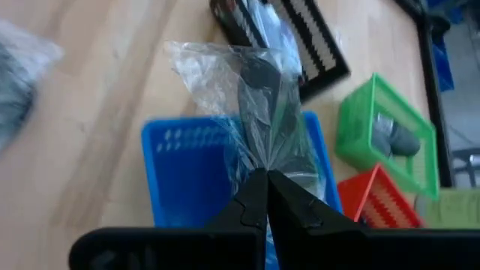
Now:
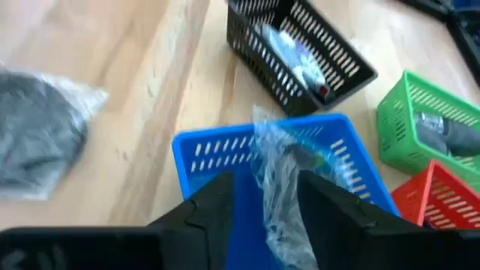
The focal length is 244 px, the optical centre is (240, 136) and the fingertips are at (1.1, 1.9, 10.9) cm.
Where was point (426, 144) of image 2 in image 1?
[375, 147]
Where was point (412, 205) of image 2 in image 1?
[353, 199]
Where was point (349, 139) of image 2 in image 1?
[314, 137]
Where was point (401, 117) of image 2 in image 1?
[361, 118]
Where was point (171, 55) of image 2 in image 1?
[144, 10]
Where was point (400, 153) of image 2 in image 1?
[353, 150]
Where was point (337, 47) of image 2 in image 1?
[320, 36]
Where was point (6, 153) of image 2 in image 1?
out of view
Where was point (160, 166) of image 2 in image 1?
[123, 141]
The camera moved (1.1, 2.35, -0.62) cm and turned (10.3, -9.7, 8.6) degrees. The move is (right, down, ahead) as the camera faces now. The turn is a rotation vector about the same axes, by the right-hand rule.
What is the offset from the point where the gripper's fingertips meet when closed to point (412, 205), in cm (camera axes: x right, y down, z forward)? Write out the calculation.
Match in image 1: (353, 199)
Lens distortion: small
With the camera's turn undone = (353, 199) rotated by (-10.3, 9.7, -8.6) degrees = (431, 234)
Parallax in y = 234 - 205 = 29 px
Pixels from centre = 234 - 136 = 98 px
Depth = (focal length × move down - pixels from centre × move ahead) / parallax = (244 × 2.35 - 98 × (-0.62)) / 29 = (573.4 - (-60.76)) / 29 = 634.16 / 29 = 21.9 cm
Right of the camera ≈ 15.6 cm
Down from the camera ≈ 6.2 cm
Offset = (right, down, depth) - fingertips = (15.6, 6.2, 21.9) - (1.1, 1.9, 10.9) = (14.5, 4.3, 11.0) cm
Would closing now pinch that exact spot? no
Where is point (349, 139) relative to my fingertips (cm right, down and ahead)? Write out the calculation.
Match in image 1: (314, 137)
Lens distortion: small
With the camera's turn undone = (314, 137) rotated by (-10.3, 9.7, -8.6) degrees = (366, 168)
Parallax in y = 168 - 139 = 29 px
Pixels from centre = 168 - 136 = 32 px
Depth = (focal length × move down - pixels from centre × move ahead) / parallax = (244 × 2.35 - 32 × (-0.62)) / 29 = (573.4 - (-19.84)) / 29 = 593.24 / 29 = 20.5 cm
Right of the camera = (x - centre x) × depth / focal length = (349 - 240) × 20.5 / 244 = 9.2 cm
Down from the camera = (y - centre y) × depth / focal length = (139 - 136) × 20.5 / 244 = 0.3 cm
Offset = (right, down, depth) - fingertips = (9.2, 0.3, 20.5) - (1.1, 1.9, 10.9) = (8.1, -1.6, 9.6) cm
Would closing now pinch that exact spot? no
